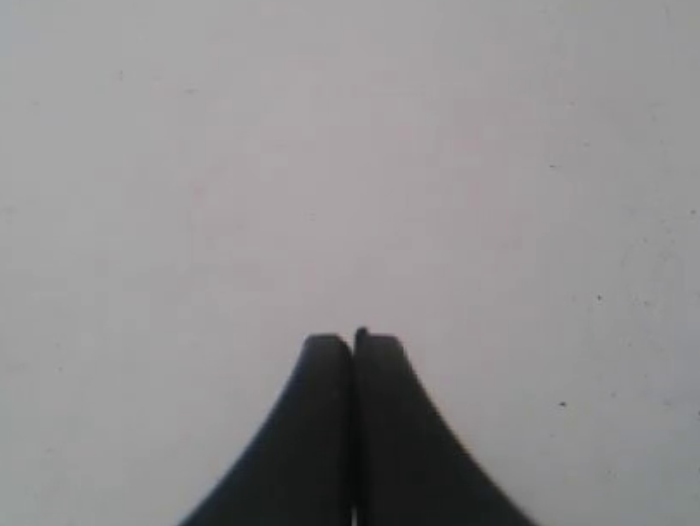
Report the depth value at the spot at pixel (250, 466). (Unit: cm) Digits only. -> 8.5
Work out how far the spot at pixel (609, 259) is from the camera's viewpoint. (Unit: cm) Digits only. -> 27.5
Of the spot at pixel (495, 212) and the spot at pixel (509, 475), which one is farther from the camera? -> spot at pixel (495, 212)
What depth does the camera see the spot at pixel (164, 87) at in cm? Digits only. -> 30.2
